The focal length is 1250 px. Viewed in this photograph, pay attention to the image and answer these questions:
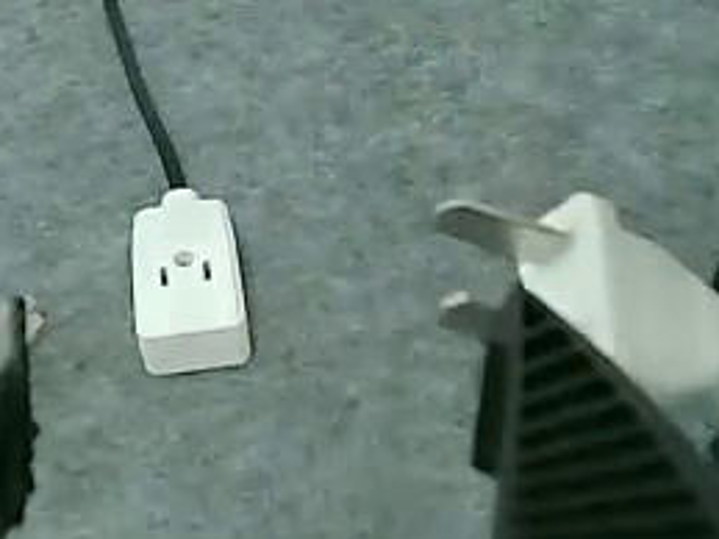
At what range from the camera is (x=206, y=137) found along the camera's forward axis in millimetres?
411

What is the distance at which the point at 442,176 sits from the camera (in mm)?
392

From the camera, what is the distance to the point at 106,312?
0.36 metres

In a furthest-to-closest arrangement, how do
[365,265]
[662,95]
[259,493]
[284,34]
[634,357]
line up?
[284,34] → [662,95] → [365,265] → [259,493] → [634,357]

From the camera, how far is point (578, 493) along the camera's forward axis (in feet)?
0.33

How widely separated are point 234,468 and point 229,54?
17.0 centimetres

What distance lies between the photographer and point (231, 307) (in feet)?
1.10

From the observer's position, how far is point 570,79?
0.42 m

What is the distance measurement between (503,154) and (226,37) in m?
0.12

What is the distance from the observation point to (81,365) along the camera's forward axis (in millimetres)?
350

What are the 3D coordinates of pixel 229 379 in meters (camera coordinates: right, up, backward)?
(-0.035, -0.030, -0.345)

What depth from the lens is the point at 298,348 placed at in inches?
13.78

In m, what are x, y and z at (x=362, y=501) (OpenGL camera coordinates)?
(0.000, -0.056, -0.318)

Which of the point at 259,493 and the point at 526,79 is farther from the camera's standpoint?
the point at 526,79

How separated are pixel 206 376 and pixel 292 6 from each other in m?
0.17

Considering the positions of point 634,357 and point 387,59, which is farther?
point 387,59

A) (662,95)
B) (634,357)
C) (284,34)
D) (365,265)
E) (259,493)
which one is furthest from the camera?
(284,34)

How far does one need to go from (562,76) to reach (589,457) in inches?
12.96

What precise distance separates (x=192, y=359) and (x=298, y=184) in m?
0.08

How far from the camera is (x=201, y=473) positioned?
12.81 inches

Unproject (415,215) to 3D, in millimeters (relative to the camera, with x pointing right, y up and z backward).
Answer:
(16, 16, -381)

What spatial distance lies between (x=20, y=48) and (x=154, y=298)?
0.16m

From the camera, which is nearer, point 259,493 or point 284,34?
point 259,493
